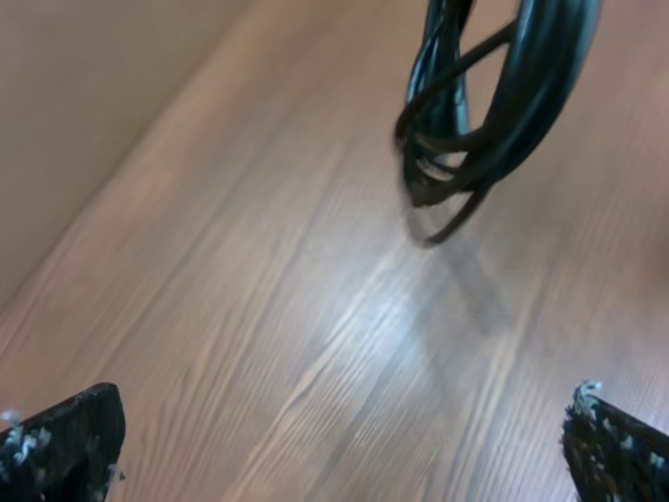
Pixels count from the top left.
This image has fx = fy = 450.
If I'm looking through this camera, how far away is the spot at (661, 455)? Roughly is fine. Approximately 7 centimetres.
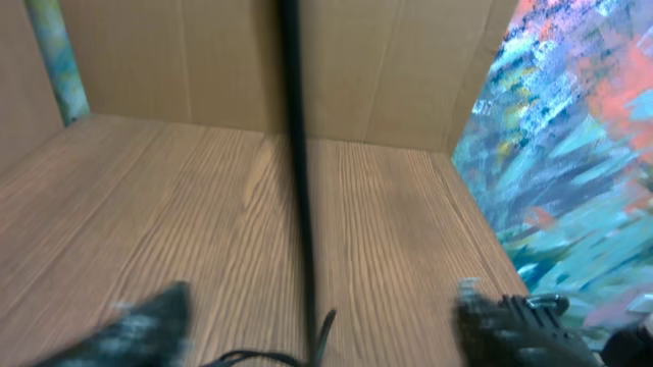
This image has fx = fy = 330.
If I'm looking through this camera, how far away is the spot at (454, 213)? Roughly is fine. Approximately 60 centimetres.
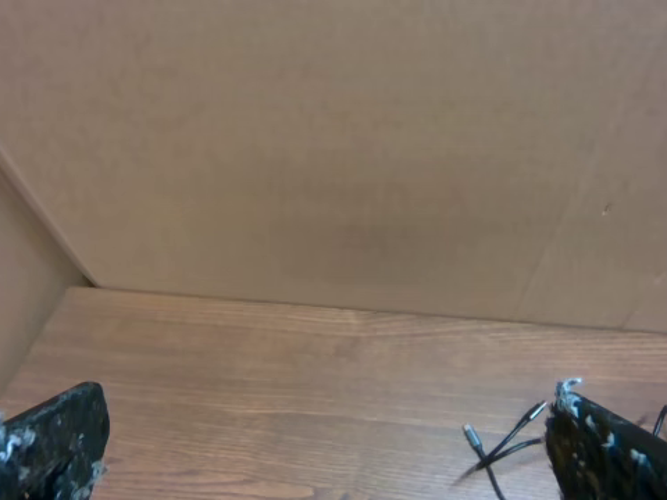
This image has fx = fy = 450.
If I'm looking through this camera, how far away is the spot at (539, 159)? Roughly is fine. Approximately 45 centimetres.
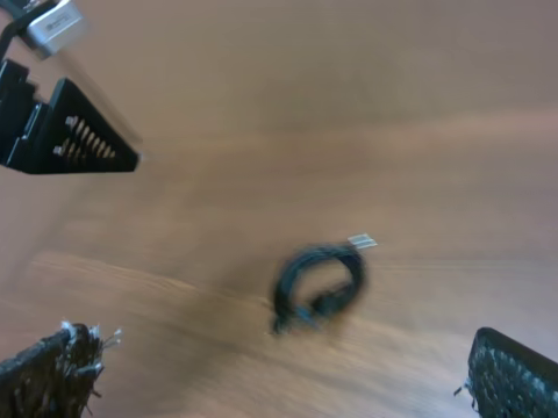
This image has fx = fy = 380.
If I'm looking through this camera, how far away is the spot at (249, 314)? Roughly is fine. Approximately 53 centimetres.
